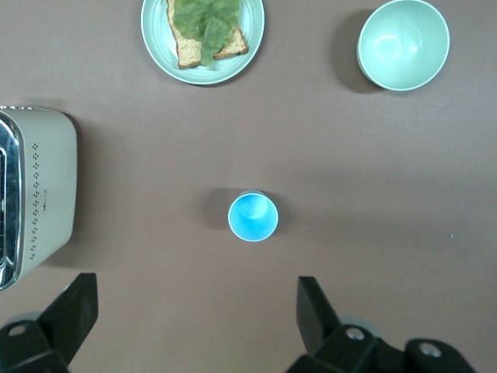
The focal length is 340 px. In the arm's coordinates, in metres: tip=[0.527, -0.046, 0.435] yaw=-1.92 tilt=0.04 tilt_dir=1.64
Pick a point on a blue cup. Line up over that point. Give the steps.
Blue cup: pixel (252, 214)
Going straight down, the gripper lands at: (222, 175)
Gap right in the picture ≈ 0.052 m
Gap up in the picture ≈ -0.068 m
Picture right, in the arm's axes = (cos(yaw), sin(yaw)) = (cos(-1.92), sin(-1.92)) = (-0.342, -0.940)
Picture up, in the arm's axes = (-sin(yaw), cos(yaw)) = (0.940, -0.342)
Move = gap right × picture right + gap up × picture up = 0.052 × (-0.342, -0.940) + (-0.068) × (0.940, -0.342) = (-0.082, -0.026) m
Target = tip + move = (0.527, -0.046) + (-0.082, -0.026) = (0.445, -0.072) m
Distance to move = √((-0.082)² + (-0.026)²) = 0.086 m
Lined up before the move (within 0.02 m)? 0.086 ≥ 0.02, so no
